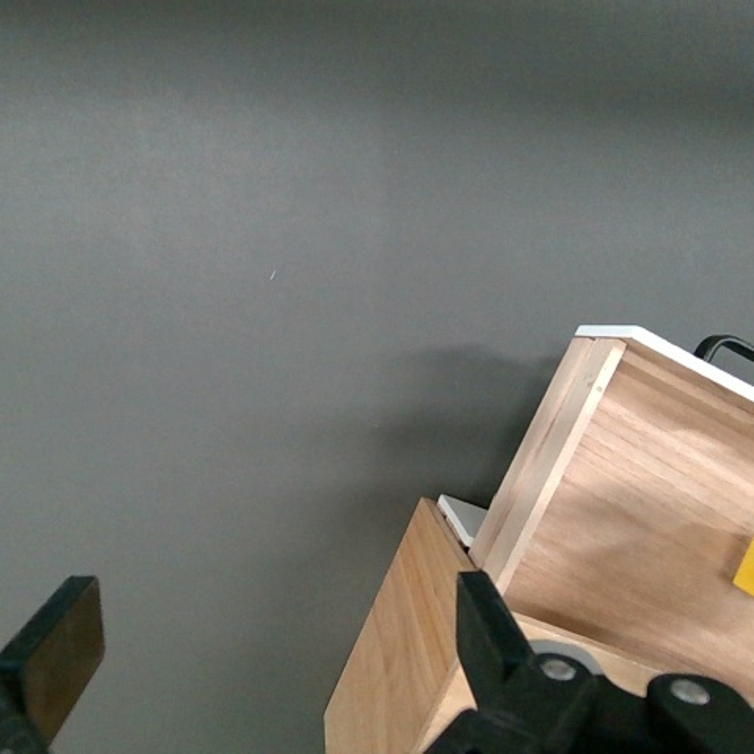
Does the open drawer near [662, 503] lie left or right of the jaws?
right

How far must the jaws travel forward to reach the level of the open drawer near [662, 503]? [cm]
31.5 cm

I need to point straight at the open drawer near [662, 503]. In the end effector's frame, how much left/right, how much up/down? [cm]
right by 28.3 cm, down by 6.1 cm

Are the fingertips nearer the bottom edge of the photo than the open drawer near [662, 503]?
yes

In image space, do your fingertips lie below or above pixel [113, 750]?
above

